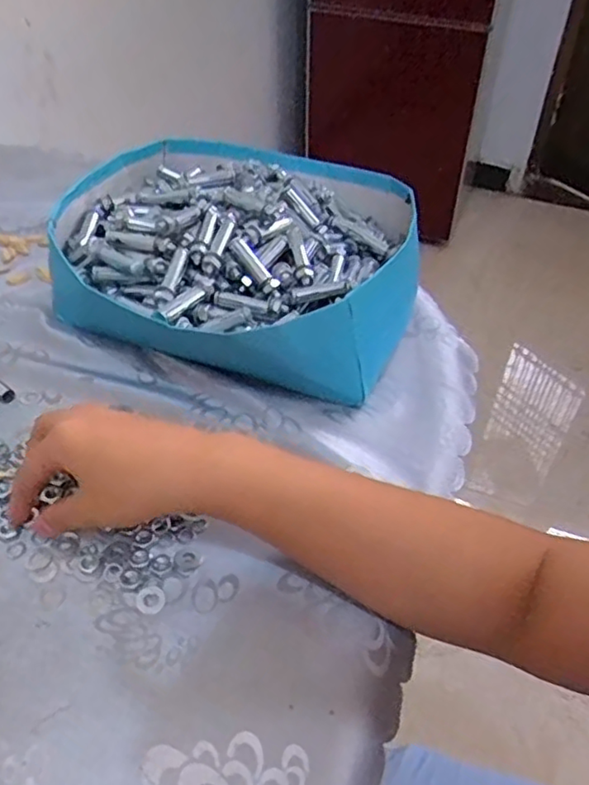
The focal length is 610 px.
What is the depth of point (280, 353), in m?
0.479
